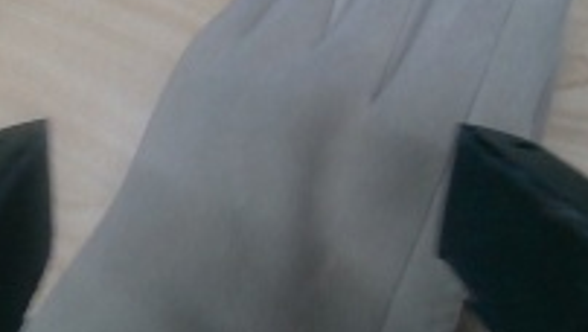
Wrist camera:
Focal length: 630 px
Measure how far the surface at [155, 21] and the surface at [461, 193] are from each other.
Looks like 5.3 inches.
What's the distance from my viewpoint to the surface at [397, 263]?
It's roughly 4.8 inches from the lens.
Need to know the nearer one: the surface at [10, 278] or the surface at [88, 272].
The surface at [10, 278] is the nearer one.
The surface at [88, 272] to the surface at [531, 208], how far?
They're about 3.8 inches apart.
